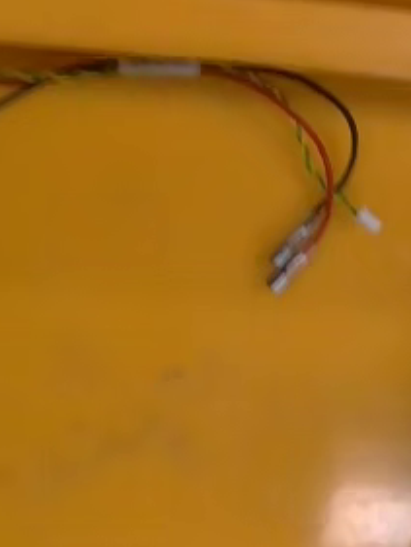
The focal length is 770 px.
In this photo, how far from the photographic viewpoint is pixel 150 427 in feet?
0.928

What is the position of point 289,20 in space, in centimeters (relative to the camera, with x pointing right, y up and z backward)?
(1.9, 5.8, -17.8)

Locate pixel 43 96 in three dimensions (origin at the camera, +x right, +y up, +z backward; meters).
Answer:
(-0.051, 0.056, -0.237)

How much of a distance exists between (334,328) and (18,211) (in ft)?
0.387

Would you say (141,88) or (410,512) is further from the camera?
(410,512)

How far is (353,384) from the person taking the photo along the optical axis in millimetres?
289

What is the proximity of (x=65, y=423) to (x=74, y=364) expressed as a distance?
24mm

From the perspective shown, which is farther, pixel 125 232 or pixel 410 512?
pixel 410 512

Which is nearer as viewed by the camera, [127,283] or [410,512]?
[127,283]

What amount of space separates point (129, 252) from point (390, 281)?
9.2 cm

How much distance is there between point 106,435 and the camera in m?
0.281

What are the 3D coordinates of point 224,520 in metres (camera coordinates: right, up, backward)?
(0.007, -0.096, -0.302)

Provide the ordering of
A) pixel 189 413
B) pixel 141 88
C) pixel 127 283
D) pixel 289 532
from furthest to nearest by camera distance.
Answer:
pixel 289 532, pixel 189 413, pixel 127 283, pixel 141 88

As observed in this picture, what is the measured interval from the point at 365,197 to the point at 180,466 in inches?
4.69

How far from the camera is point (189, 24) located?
0.573 feet

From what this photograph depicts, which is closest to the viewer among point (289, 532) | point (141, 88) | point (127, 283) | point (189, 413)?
point (141, 88)

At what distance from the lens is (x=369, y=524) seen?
0.312 m

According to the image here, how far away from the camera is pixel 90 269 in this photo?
0.849 ft

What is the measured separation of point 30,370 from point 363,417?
4.90 inches

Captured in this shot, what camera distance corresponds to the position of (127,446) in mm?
284

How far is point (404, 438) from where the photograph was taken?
30.0 cm

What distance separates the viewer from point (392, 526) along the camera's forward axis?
314 mm

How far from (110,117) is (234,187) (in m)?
0.047
